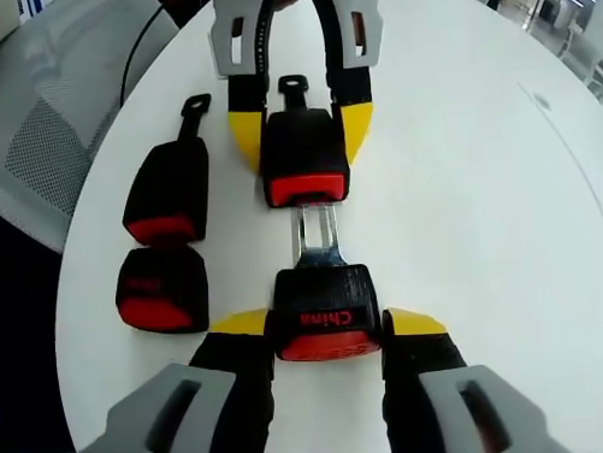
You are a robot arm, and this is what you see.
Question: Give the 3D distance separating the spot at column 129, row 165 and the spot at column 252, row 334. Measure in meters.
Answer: 0.194 meters.

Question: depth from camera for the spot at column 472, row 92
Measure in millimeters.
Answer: 225 millimeters.

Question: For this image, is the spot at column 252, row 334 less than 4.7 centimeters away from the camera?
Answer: No.

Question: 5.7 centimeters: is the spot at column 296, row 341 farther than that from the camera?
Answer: Yes.

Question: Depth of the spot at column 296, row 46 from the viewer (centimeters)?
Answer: 26.6 centimeters.

